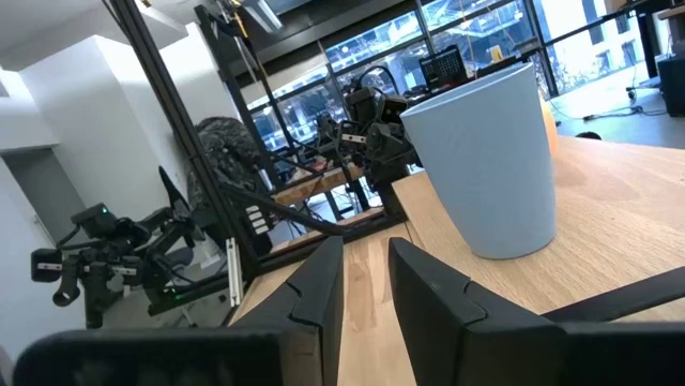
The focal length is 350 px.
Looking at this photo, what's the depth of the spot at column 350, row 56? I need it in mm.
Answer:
4423 mm
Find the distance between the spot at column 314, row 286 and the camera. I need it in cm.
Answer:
7.2 cm
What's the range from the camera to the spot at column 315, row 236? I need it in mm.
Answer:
850 mm
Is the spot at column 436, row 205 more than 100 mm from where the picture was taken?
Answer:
yes
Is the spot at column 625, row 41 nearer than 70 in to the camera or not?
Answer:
no
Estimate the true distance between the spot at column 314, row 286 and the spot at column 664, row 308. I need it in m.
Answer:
0.149 m
